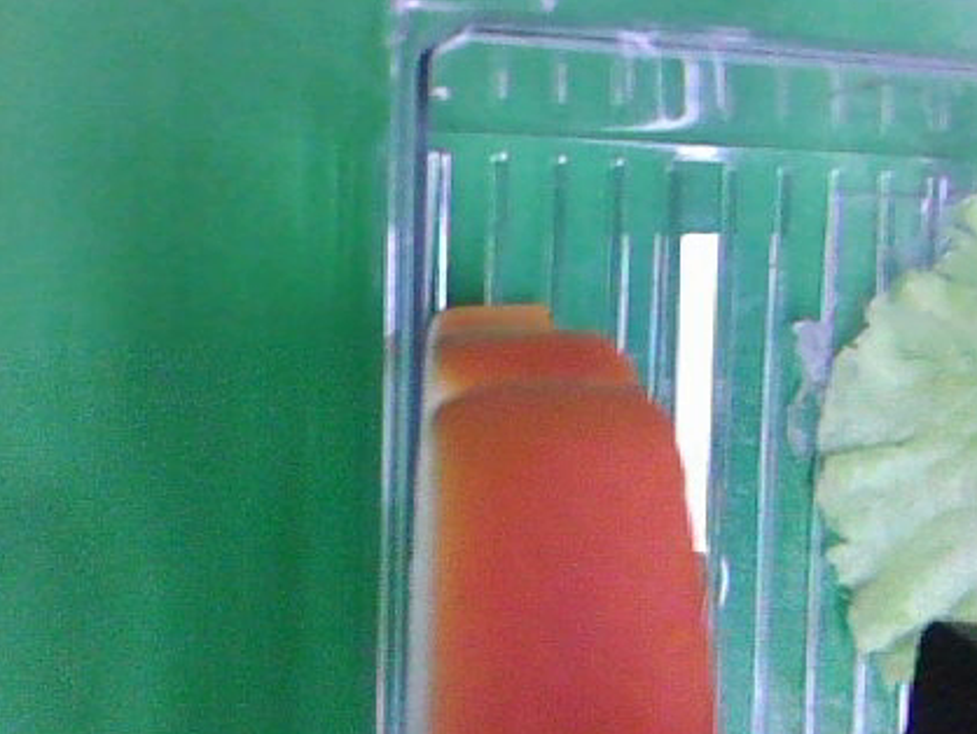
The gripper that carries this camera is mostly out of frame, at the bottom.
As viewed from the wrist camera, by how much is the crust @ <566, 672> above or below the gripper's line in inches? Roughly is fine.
Up 1 inch.
